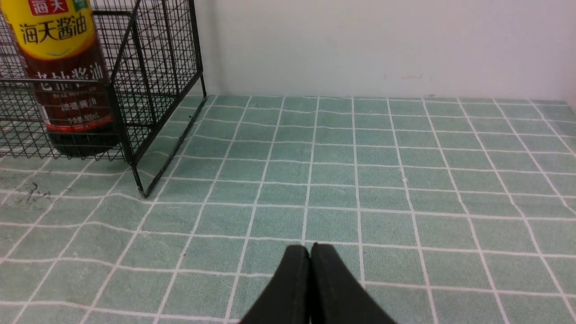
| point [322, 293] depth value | 9 centimetres |
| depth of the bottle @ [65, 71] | 33 centimetres |
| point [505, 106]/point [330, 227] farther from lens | Point [505, 106] |
